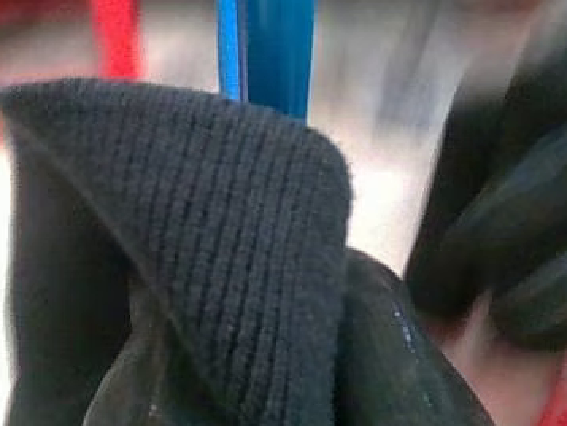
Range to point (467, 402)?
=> About 66 millimeters.
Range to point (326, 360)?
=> About 63 millimeters.
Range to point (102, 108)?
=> About 60 millimeters.
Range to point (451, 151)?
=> About 678 millimeters.
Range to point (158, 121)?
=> About 60 millimeters.
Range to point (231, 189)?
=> About 60 millimeters.
